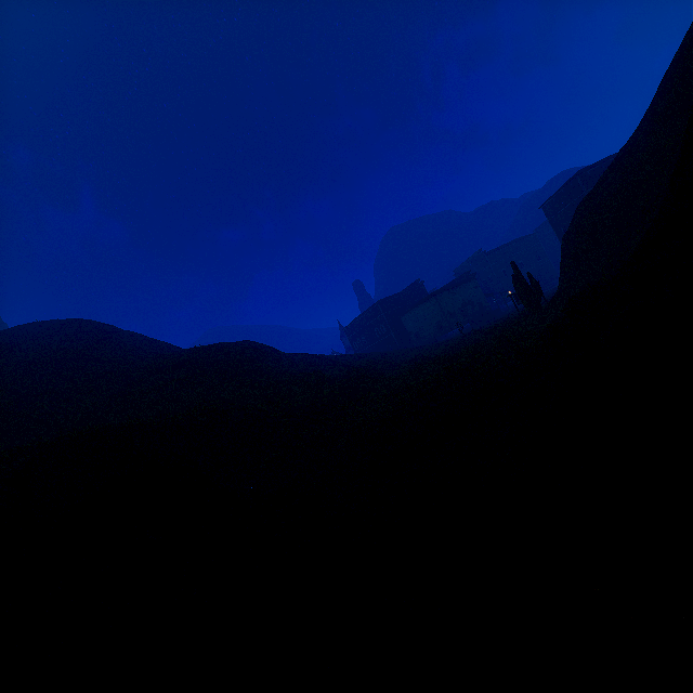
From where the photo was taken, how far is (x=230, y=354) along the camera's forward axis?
3002 cm

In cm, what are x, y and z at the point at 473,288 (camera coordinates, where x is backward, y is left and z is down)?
(-5775, -2121, -966)

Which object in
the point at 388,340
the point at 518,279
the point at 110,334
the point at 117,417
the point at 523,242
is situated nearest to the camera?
the point at 117,417

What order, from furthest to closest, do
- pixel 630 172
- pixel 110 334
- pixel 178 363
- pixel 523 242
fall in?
pixel 523 242 > pixel 110 334 > pixel 178 363 > pixel 630 172

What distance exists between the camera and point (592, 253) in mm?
18969

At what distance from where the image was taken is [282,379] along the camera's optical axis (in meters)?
25.8

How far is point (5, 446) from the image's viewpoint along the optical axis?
16.9 m

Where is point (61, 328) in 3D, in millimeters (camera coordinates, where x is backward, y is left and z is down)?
(-37562, 30930, -1937)

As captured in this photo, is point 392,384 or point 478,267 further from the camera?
point 478,267

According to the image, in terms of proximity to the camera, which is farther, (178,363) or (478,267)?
(478,267)

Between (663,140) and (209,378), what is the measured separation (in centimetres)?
2851

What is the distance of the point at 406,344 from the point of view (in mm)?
63500

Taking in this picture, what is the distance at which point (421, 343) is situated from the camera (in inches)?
2382

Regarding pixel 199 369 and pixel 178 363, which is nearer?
pixel 199 369

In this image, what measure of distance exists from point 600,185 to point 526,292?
23.7 feet

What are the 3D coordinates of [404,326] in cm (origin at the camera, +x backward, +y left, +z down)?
(-6438, -1076, -372)

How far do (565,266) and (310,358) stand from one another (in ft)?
90.3

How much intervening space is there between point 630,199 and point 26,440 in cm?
3181

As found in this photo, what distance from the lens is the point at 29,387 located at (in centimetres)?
2394

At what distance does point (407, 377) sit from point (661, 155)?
1620 centimetres

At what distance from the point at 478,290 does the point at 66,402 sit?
55.2 meters

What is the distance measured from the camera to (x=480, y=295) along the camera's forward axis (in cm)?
5800

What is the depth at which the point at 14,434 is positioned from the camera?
1844 cm
